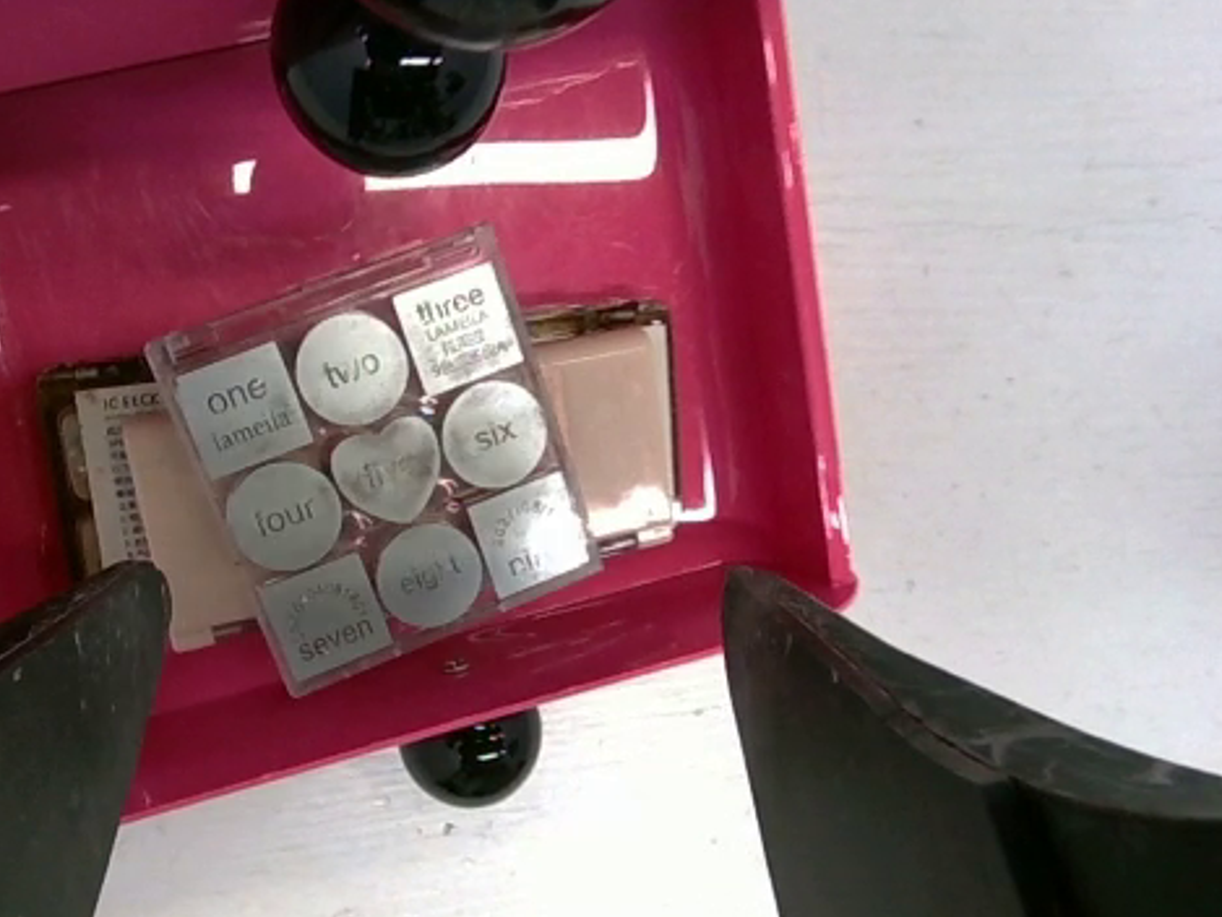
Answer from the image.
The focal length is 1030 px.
Query: which is deeper the open pink drawer or the small grey square palette
Result: The open pink drawer.
Query: How far back from the lens is the flat compact?
Result: 19.7 centimetres.
Query: How far should the jaws open to grab the small grey square palette?
Result: 6.3 centimetres.
